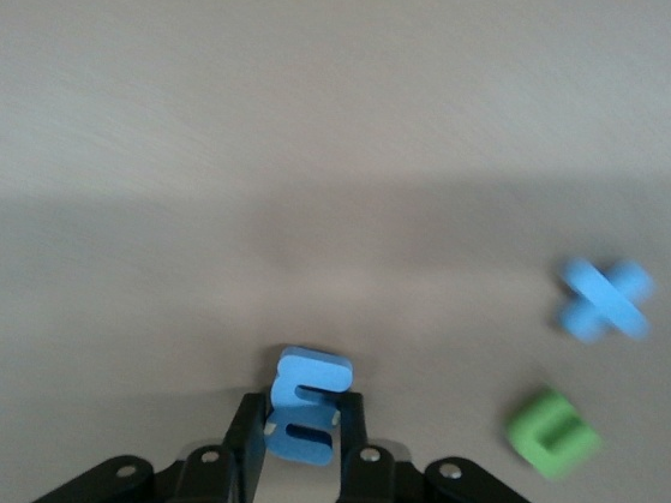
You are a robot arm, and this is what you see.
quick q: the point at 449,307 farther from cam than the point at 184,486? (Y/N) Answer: Y
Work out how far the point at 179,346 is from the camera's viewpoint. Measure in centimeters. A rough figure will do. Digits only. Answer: 16
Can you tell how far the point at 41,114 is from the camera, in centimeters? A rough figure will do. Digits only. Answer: 15
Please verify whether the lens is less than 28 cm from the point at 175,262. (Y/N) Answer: Y
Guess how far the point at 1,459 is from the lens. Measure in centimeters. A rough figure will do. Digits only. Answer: 16
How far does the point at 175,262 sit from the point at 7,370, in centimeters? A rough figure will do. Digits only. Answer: 7
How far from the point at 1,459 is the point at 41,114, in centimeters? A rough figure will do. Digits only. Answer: 12
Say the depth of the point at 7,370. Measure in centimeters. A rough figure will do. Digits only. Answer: 16
